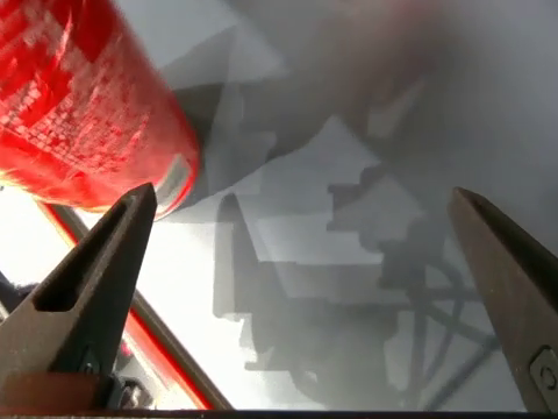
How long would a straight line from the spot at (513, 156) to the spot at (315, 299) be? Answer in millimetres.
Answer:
138
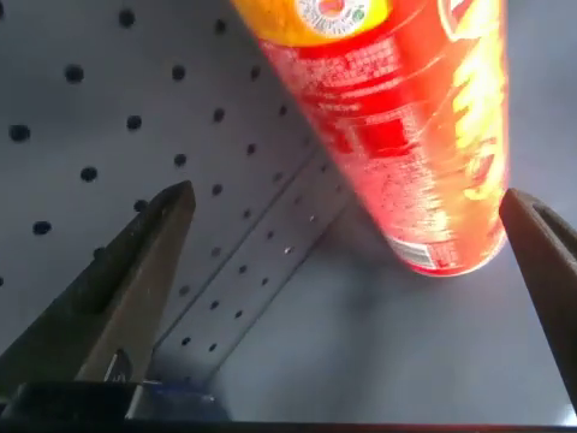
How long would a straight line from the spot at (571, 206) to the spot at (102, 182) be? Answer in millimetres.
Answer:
219
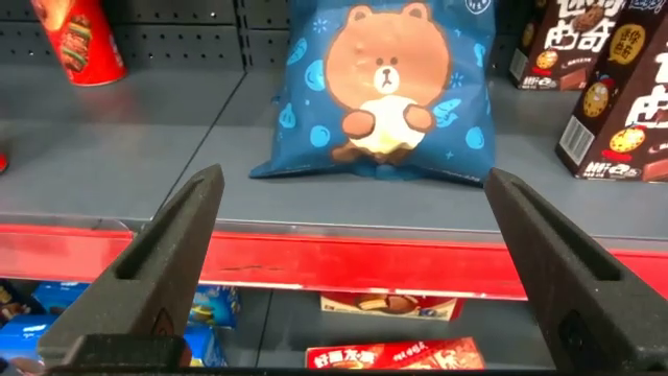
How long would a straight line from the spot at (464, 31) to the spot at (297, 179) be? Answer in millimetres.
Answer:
161
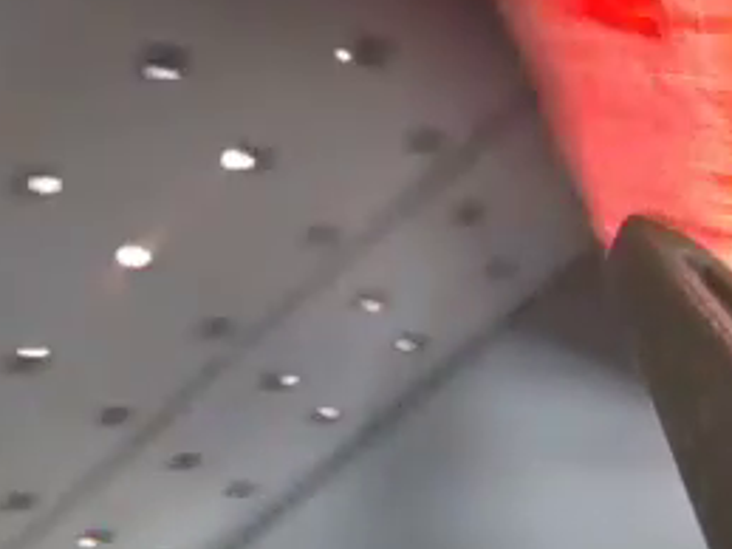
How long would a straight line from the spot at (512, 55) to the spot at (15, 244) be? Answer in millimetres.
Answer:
84
